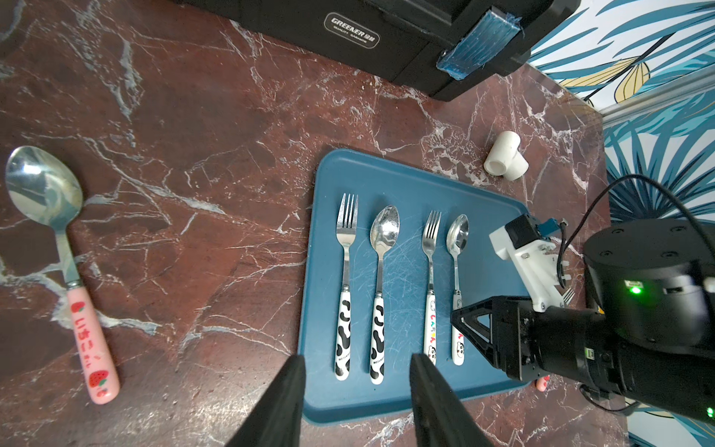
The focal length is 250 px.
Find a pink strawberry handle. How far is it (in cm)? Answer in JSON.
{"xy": [95, 357], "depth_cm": 18.0}
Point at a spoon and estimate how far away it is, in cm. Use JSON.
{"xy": [385, 225], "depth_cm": 28.3}
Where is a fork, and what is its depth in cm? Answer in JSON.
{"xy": [346, 225], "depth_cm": 28.1}
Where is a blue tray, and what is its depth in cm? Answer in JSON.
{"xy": [385, 183], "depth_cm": 31.5}
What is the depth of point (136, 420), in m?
0.195
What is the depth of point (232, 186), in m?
0.244
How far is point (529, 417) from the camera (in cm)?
39.3
